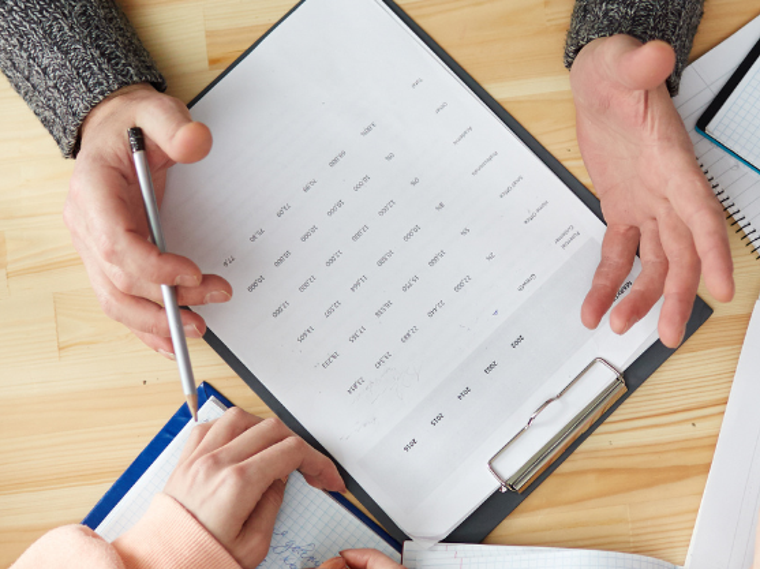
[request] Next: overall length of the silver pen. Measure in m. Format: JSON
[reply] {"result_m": 0.164}
